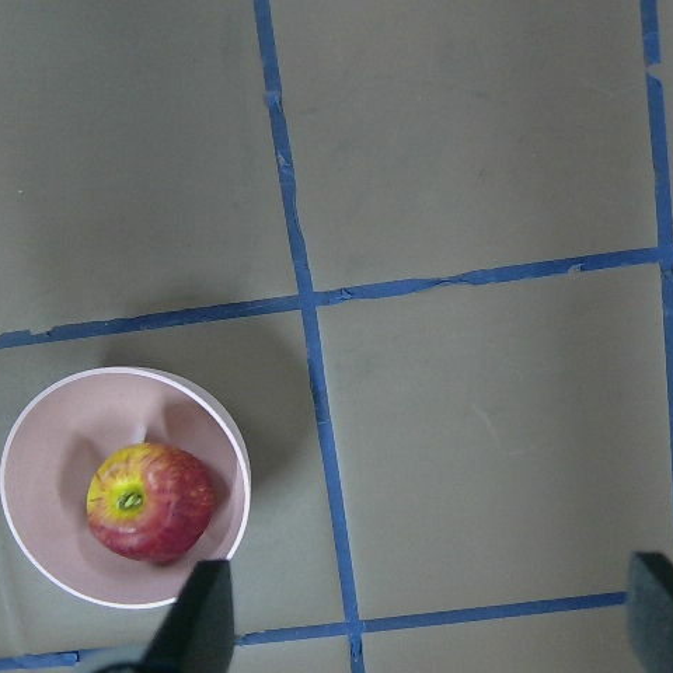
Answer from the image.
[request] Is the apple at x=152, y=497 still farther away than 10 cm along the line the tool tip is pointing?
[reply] Yes
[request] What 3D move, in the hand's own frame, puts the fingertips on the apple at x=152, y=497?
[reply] 14.8 cm to the left; 5.9 cm down; 22.5 cm forward
